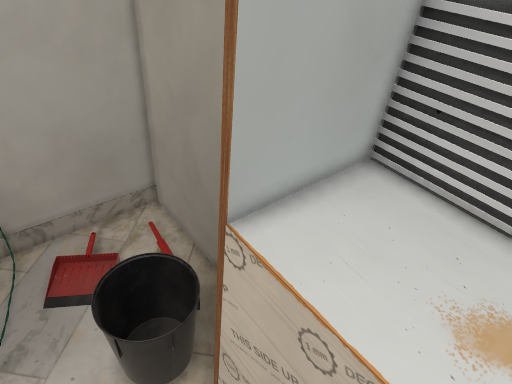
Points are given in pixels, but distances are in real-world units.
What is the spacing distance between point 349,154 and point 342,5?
0.26m

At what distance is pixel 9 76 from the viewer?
1.11m

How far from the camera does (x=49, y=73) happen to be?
1183 mm

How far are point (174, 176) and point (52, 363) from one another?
80.8 cm

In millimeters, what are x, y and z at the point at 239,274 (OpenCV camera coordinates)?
(-23, 117, 477)

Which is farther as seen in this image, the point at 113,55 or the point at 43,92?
the point at 113,55

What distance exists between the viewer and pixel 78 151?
1397mm

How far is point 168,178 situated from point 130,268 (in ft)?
1.90

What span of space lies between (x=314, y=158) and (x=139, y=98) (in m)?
1.16

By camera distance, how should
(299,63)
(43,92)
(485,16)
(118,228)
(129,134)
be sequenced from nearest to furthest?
(299,63), (485,16), (43,92), (129,134), (118,228)

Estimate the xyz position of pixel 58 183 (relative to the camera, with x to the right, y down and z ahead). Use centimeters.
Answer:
(-83.2, -3.6, 141.5)

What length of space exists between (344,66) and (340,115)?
76 millimetres

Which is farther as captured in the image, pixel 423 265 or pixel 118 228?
pixel 118 228

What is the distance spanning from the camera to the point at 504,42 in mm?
415

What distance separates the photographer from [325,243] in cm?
44.7

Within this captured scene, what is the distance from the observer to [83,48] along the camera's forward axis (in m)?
1.21

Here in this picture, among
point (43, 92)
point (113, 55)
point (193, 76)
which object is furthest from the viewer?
point (113, 55)

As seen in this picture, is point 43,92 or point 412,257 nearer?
point 412,257

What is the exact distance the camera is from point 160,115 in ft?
4.57

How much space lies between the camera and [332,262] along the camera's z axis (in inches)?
16.61

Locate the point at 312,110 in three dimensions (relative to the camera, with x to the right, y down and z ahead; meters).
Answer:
(0.075, -0.108, 0.445)

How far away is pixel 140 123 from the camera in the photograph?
150.9 cm

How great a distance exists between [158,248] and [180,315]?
0.37 m
